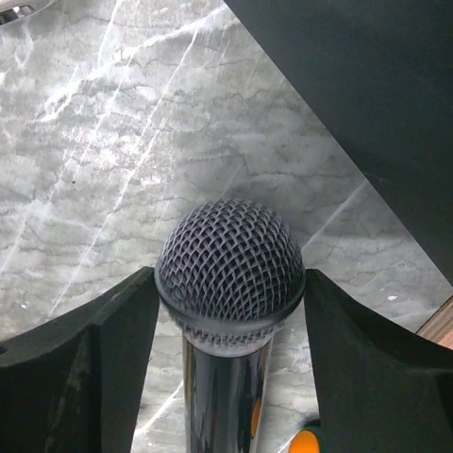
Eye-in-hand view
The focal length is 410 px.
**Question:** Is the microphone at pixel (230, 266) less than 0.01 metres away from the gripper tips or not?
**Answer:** No

